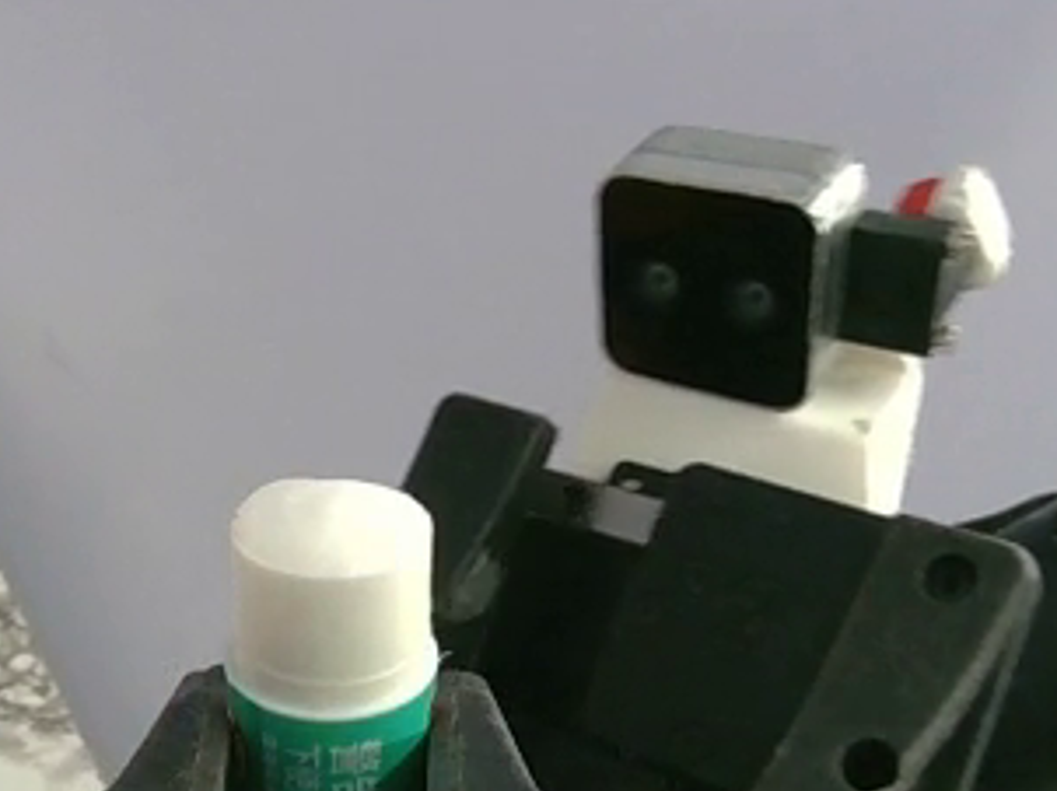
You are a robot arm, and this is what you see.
open gripper how much for the small white cap @ [330, 551]?
Answer: 0.017 m
Depth of the small white cap @ [330, 551] from the viewer?
Answer: 0.115 m
Need depth of the green glue stick @ [330, 670] from the camera.
Answer: 0.116 m
